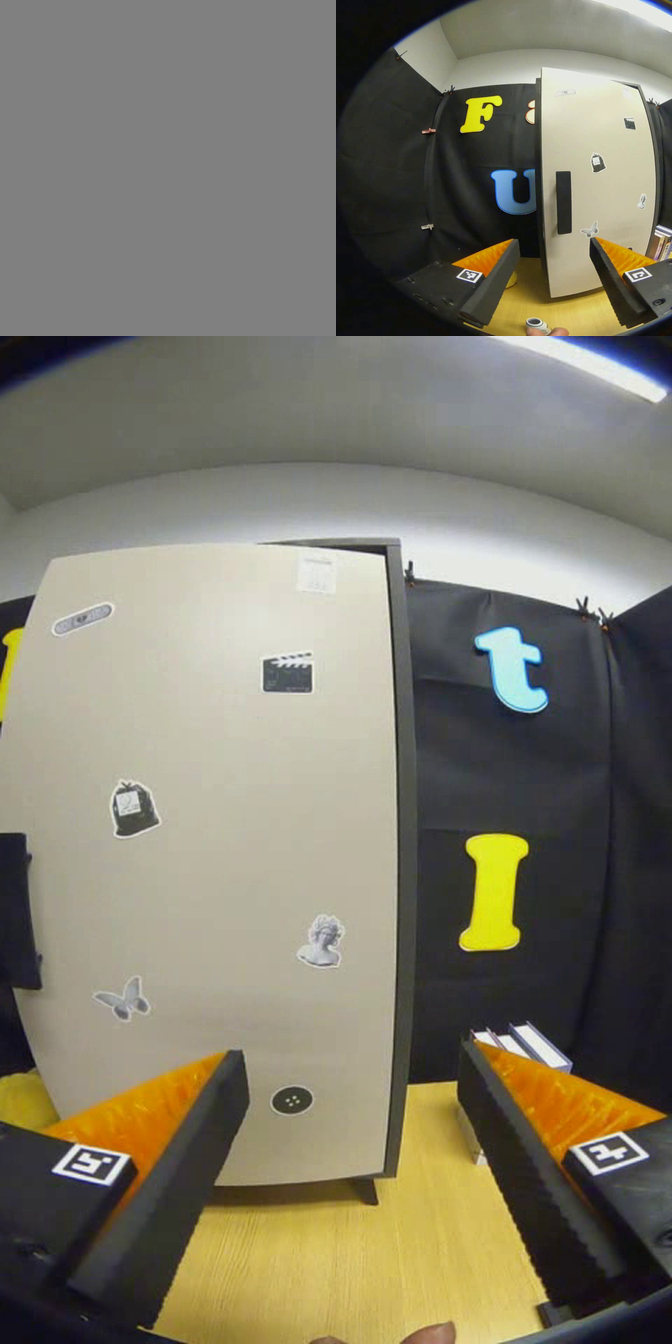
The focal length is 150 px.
**Please report the distance between the lens and the point at 479,98.**
102.6 centimetres

**Find the distance between the point at 462,216 and the point at 443,167.**
39.2 centimetres

**what is distance of the point at 443,167 to the camera**
99.9 centimetres

**I'd like to know the distance between the point at 659,138 and the point at 479,98.**
148.1 centimetres

**From this vantage point, how far off is the point at 474,101?**
102.8 centimetres

**Looking at this photo, what's the depth of the point at 664,199?**
60.9 centimetres

**From this vantage point, how far off is the point at 659,138?**
67.0 centimetres

